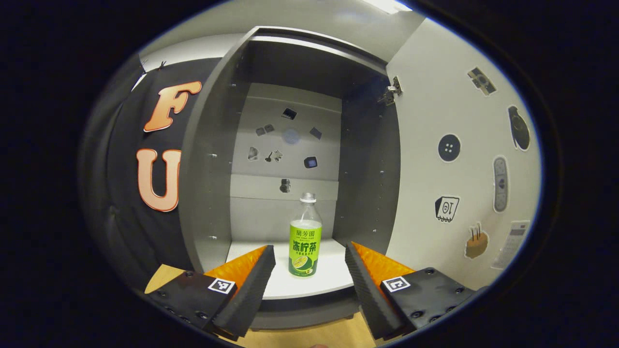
<question>How far is the white cabinet shelf at pixel (333, 275) from me, looking through this camera in cm? No need to be exact.</question>
<answer>Estimated at 29 centimeters.</answer>
<question>How far is the spot at pixel (373, 230) from me, looking through this camera in cm? No need to be exact.</question>
<answer>Estimated at 34 centimeters.</answer>
<question>How far is the spot at pixel (350, 76) from me, looking through this camera in cm? No need to be exact.</question>
<answer>Estimated at 35 centimeters.</answer>
